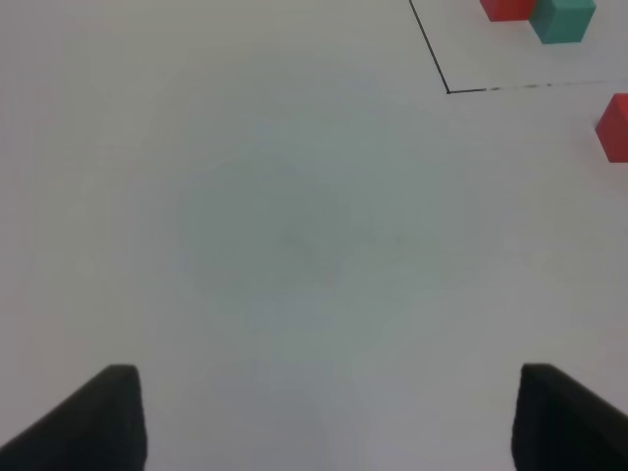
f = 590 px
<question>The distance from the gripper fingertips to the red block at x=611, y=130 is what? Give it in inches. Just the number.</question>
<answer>17.0</answer>
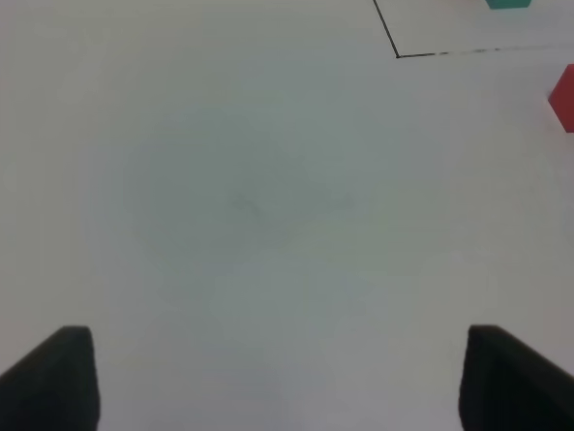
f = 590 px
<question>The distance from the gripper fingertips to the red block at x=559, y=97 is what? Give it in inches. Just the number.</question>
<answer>17.1</answer>
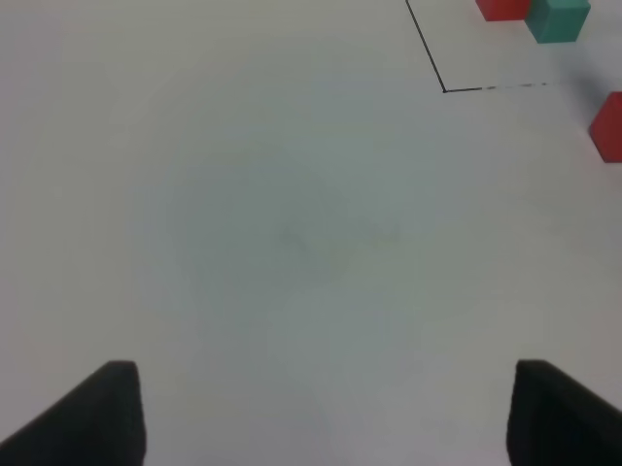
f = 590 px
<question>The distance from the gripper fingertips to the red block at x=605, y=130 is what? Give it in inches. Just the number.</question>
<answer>17.1</answer>
